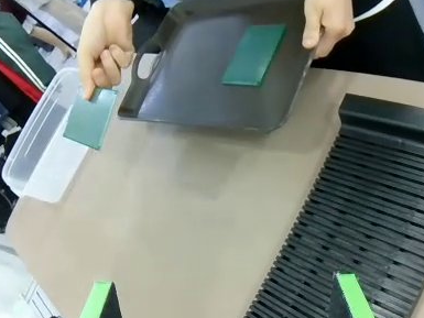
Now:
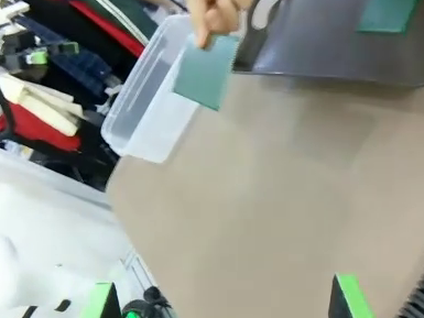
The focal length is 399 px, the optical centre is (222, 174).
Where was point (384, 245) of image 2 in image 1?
[238, 260]
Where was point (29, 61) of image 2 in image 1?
out of view
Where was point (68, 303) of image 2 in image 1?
out of view
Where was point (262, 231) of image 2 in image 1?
[143, 256]
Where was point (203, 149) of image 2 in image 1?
[92, 189]
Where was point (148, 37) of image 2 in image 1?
[43, 82]
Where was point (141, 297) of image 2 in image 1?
out of view
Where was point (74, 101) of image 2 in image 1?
out of view
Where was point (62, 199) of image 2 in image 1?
out of view
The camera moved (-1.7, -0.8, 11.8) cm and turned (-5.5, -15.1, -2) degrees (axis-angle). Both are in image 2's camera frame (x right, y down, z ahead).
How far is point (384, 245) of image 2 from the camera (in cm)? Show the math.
In image 1: (238, 260)
Lens distortion: too large to triangulate
Depth by eye: about 40.3 cm
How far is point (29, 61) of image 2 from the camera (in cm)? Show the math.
In image 1: out of view, so can't triangulate
Depth by eye: about 70.2 cm
